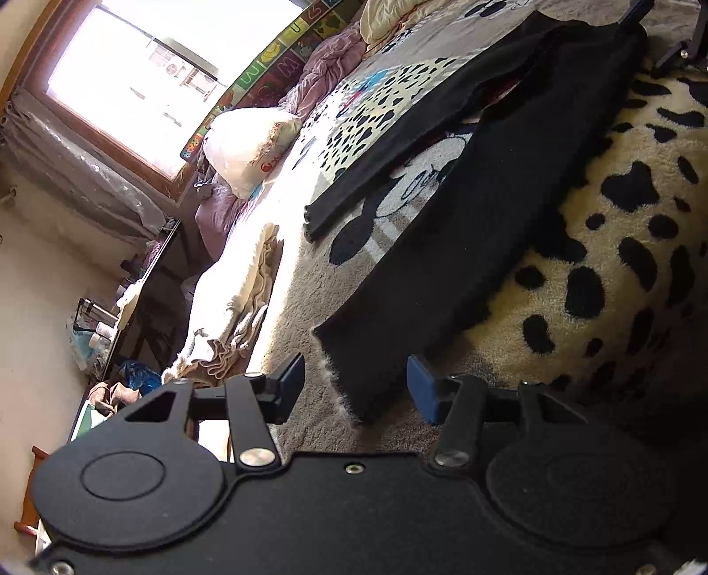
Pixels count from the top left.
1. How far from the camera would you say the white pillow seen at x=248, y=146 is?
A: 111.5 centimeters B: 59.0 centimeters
A: 111.5 centimeters
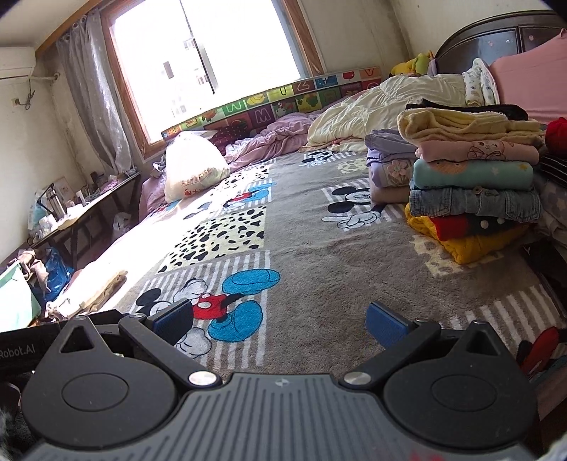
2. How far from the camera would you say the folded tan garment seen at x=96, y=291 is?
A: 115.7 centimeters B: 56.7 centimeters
B: 56.7 centimeters
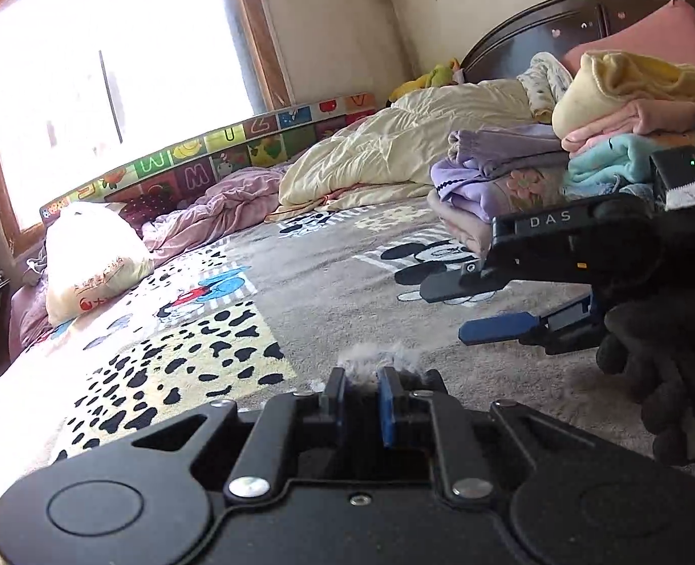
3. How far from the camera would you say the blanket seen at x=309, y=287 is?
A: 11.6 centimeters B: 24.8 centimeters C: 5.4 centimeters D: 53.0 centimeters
D: 53.0 centimeters
